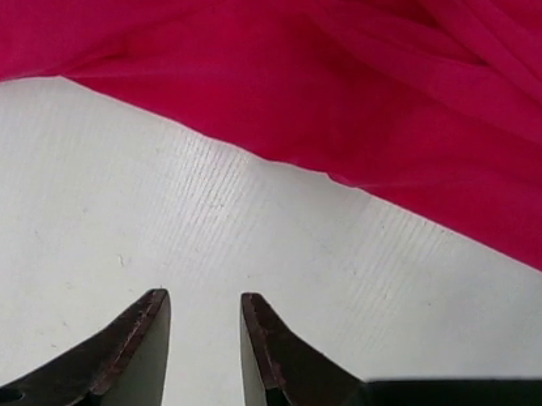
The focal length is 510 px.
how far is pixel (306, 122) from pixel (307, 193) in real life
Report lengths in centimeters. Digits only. 4.4
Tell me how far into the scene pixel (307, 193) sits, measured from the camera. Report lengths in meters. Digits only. 0.301
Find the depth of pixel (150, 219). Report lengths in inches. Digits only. 12.2
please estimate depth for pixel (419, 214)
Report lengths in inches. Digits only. 11.7
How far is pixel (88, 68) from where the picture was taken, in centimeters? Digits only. 27.2
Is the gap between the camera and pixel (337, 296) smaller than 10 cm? no
